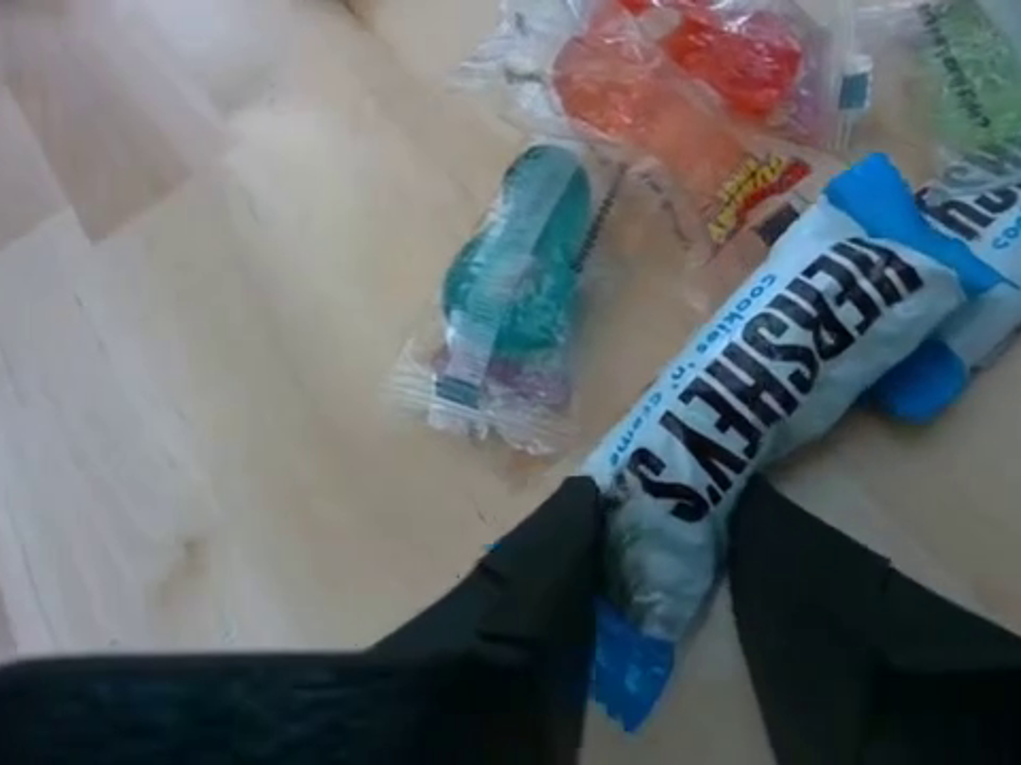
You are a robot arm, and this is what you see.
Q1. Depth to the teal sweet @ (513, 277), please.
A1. ~11.7 cm

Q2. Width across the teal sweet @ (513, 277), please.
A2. ~2.0 cm

